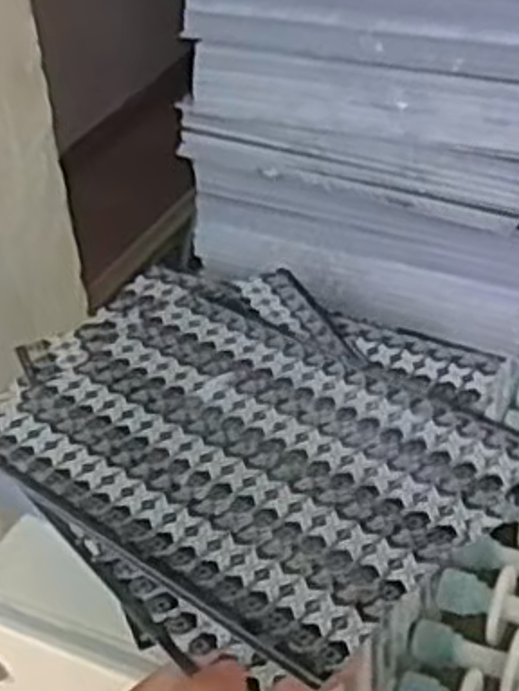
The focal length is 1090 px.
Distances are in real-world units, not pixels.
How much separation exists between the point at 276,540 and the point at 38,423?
12.6 centimetres

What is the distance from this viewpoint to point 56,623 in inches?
17.54

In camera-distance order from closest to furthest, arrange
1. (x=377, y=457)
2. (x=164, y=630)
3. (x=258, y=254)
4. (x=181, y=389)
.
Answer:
(x=164, y=630)
(x=377, y=457)
(x=181, y=389)
(x=258, y=254)

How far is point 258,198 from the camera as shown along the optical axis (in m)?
0.598

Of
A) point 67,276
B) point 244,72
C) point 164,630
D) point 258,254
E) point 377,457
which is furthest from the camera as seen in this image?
point 67,276

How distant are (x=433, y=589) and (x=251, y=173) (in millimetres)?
243

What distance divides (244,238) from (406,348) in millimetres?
145

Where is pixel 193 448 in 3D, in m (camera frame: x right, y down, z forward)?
(-0.027, 0.043, 0.455)

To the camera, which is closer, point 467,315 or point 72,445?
point 72,445

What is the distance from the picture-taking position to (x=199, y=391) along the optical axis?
1.595 ft

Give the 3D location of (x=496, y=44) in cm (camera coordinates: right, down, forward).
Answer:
(10.7, -13.6, 48.8)

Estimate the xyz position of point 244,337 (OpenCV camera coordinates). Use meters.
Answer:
(-0.007, -0.004, 0.514)

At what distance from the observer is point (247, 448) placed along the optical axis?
45.2 centimetres

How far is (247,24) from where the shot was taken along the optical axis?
0.535 metres

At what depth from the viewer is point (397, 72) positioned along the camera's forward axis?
0.516 meters

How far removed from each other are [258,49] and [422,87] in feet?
0.284

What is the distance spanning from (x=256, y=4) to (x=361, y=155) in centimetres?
9.1

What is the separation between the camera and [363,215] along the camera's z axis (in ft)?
1.873

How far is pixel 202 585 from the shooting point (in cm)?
39.6

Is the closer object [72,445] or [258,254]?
[72,445]

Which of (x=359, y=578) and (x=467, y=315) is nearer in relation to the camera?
(x=359, y=578)

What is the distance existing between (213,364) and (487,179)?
15.8cm

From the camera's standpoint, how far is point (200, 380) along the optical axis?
49.1 cm
